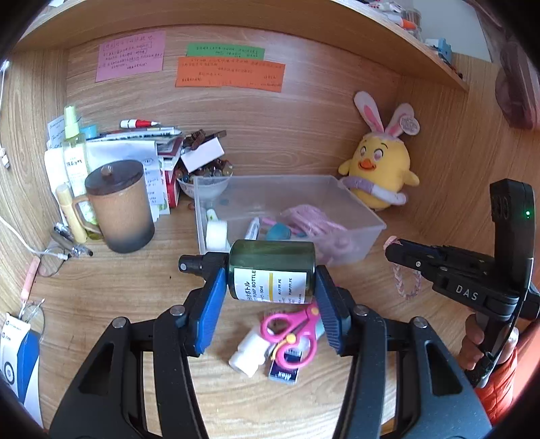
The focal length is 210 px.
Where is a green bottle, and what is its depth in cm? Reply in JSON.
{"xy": [263, 270], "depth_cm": 11.2}
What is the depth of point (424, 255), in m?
0.147
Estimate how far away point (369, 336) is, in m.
0.057
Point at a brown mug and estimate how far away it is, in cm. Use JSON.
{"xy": [117, 194], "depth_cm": 19.9}
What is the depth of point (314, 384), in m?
0.158
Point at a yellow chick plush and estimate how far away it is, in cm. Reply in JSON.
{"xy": [379, 163], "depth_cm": 38.6}
